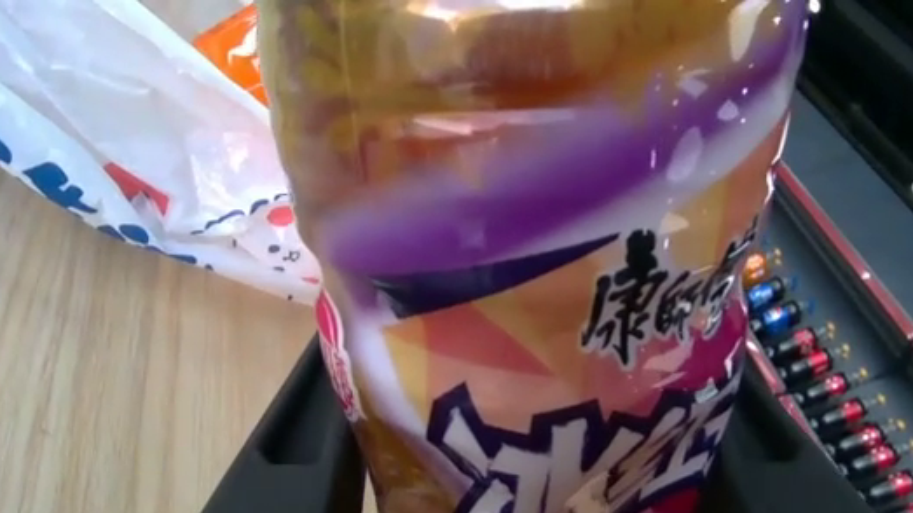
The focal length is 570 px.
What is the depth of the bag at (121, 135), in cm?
17.8
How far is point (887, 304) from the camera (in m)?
1.922
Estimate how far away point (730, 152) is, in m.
0.057
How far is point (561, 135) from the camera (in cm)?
5.3
